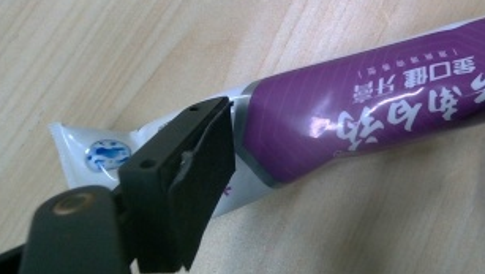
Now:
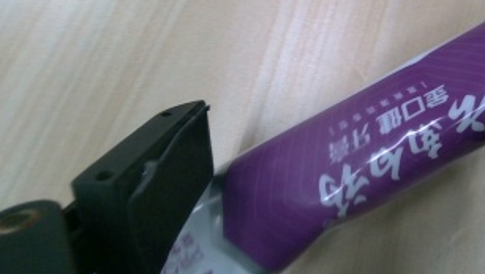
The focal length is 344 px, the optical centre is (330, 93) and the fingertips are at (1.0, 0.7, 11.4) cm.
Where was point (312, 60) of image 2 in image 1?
out of view
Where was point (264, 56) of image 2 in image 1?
out of view
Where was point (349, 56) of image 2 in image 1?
out of view
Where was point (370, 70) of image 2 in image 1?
[396, 16]
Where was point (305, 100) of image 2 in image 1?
[332, 34]
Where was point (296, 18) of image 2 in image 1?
out of view
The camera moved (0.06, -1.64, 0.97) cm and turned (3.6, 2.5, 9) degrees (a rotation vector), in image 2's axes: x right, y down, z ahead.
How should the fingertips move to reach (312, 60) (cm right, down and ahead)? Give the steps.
In image 1: out of view, so can't triangulate
Depth by eye ≈ 12.8 cm
Right of the camera = (x - centre x) * depth / focal length = (312 - 330) * 12.8 / 344 = -0.7 cm
Down from the camera = (y - centre y) * depth / focal length = (60 - 93) * 12.8 / 344 = -1.2 cm
From the fingertips = (right, down, depth) - fingertips = (-0.7, -1.2, 12.8) - (1.0, 0.7, 11.4) = (-1.7, -1.9, 1.4) cm
Between the fingers? no
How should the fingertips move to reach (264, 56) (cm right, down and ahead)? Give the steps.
In image 1: out of view, so can't triangulate
Depth by eye ≈ 12.9 cm
Right of the camera = (x - centre x) * depth / focal length = (264 - 330) * 12.9 / 344 = -2.5 cm
Down from the camera = (y - centre y) * depth / focal length = (56 - 93) * 12.9 / 344 = -1.4 cm
From the fingertips = (right, down, depth) - fingertips = (-2.5, -1.4, 12.9) - (1.0, 0.7, 11.4) = (-3.5, -2.1, 1.5) cm
Between the fingers? no
